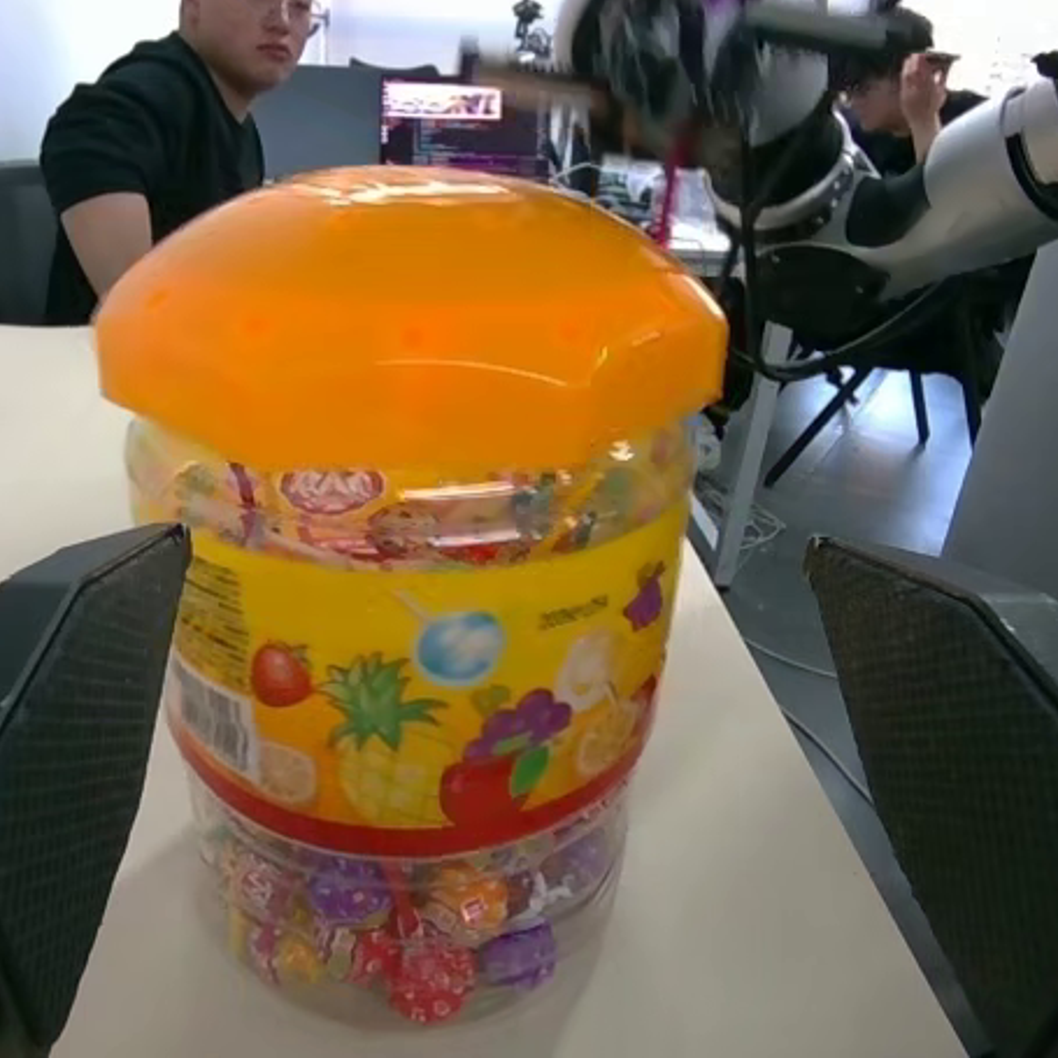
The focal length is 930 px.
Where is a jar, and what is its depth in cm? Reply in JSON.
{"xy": [417, 594], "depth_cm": 16.5}
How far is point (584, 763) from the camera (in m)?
0.199
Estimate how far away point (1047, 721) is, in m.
0.064
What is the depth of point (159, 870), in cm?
28.5
